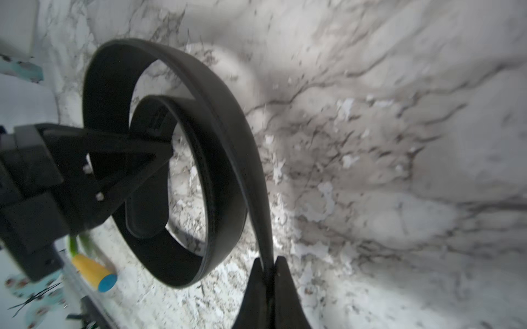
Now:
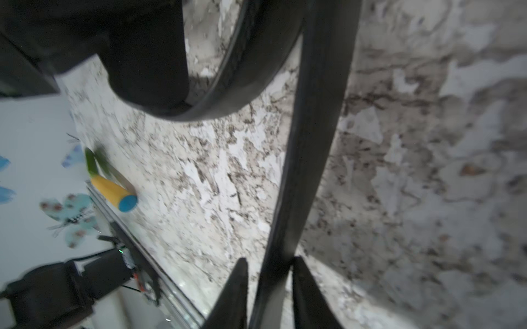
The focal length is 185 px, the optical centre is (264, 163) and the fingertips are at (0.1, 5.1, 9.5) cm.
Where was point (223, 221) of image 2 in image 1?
[191, 306]
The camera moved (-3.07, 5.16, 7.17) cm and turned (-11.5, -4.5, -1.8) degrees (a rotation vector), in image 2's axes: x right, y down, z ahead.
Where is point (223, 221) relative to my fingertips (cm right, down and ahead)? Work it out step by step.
Same point in image 1: (191, 306)
Lens distortion: small, but non-square pixels can throw off triangulation
Estimated depth ~ 15.1 cm
Right of the camera ~ -3.4 cm
Down from the camera ~ 4.4 cm
From the fingertips = (right, down, depth) - fingertips = (-3.4, 4.4, 15.1) - (0.1, 5.1, 9.5) = (-3.5, -0.7, 5.6) cm
Between the fingers? no
